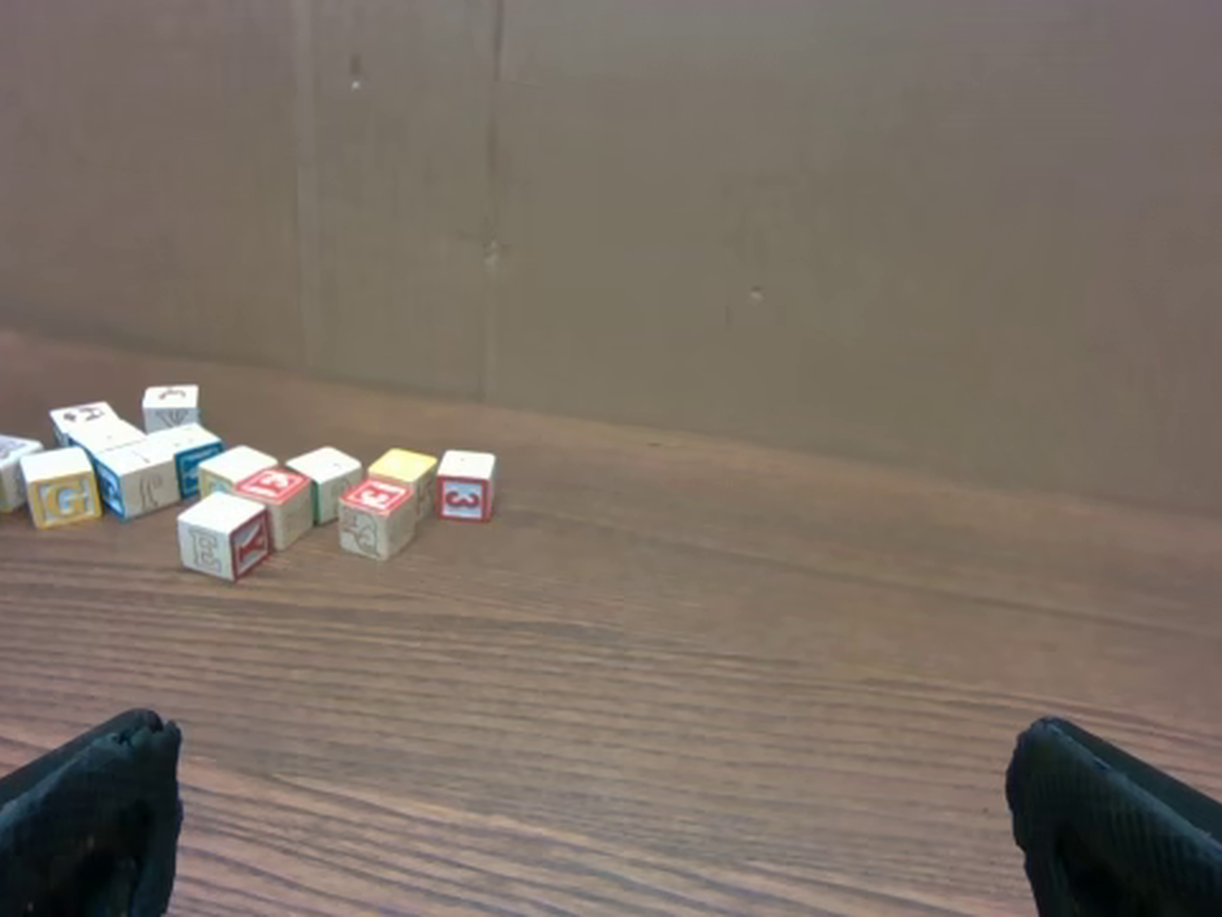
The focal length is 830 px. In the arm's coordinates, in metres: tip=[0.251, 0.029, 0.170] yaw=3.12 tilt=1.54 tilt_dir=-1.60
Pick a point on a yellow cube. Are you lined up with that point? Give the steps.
Yellow cube: at (59, 482)
Where the gripper would land if lowered vertically: below the picture
Offset right in the picture ≈ -0.276 m
Offset up in the picture ≈ 0.304 m
Picture right, in the arm's axes = (cos(yaw), sin(yaw)) = (cos(3.12), sin(3.12)) = (-1.000, 0.022)
Picture up, in the arm's axes = (-sin(yaw), cos(yaw)) = (-0.022, -1.000)
Move = offset right × picture right + offset up × picture up = -0.276 × (-1.000, 0.022) + 0.304 × (-0.022, -1.000) = (0.269, -0.310) m
New position = tip + move = (0.251, 0.029) + (0.269, -0.310) = (0.520, -0.281) m
Length of the move = √(0.269² + (-0.310)²) = 0.410 m
Lined up (within 0.02 m)? 0.410 ≥ 0.02, so no
